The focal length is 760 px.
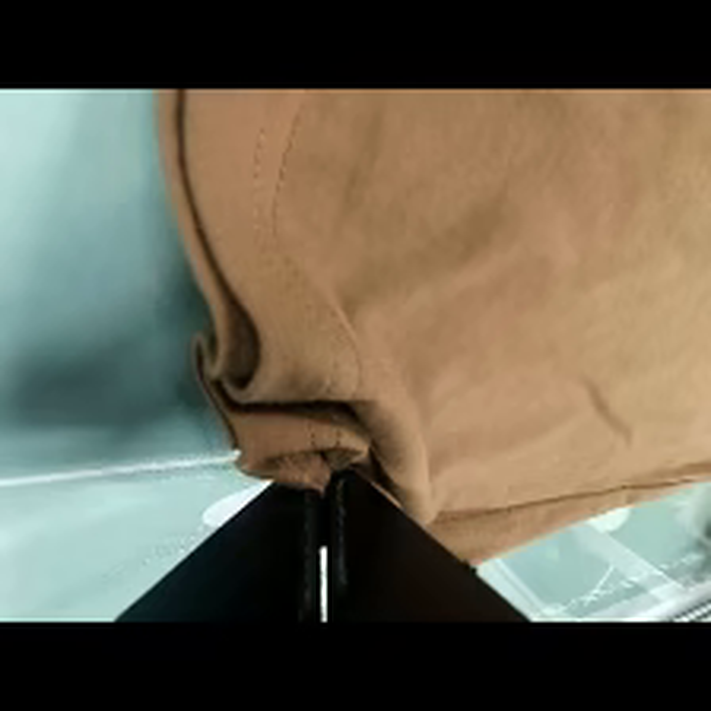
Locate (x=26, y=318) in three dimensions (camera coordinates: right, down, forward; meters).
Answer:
(-0.046, -0.007, 0.116)

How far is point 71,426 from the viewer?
0.132 metres

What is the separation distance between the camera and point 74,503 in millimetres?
143

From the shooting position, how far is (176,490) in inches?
6.08

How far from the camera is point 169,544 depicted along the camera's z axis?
16.4 cm

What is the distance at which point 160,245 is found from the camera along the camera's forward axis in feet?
0.392

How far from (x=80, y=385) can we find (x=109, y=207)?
0.106 ft

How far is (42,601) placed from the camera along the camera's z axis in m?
0.155

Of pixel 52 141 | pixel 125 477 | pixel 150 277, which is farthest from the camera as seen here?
pixel 125 477

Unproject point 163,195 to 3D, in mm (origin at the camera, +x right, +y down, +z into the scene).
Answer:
(-25, -26, 115)

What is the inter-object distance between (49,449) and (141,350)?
24mm

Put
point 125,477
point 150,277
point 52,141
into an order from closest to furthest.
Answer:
point 52,141
point 150,277
point 125,477

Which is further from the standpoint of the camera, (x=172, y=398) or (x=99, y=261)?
(x=172, y=398)

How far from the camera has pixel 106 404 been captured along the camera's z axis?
13.3cm

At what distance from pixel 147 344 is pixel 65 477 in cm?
3.0

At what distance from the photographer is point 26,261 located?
11.0 cm

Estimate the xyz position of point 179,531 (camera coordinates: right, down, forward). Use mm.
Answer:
(-32, 35, 163)

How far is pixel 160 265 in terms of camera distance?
12.2 cm

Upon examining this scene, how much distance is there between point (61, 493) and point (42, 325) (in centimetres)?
3.8

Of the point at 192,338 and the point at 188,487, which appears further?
the point at 188,487

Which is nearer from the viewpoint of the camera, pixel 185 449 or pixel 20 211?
pixel 20 211
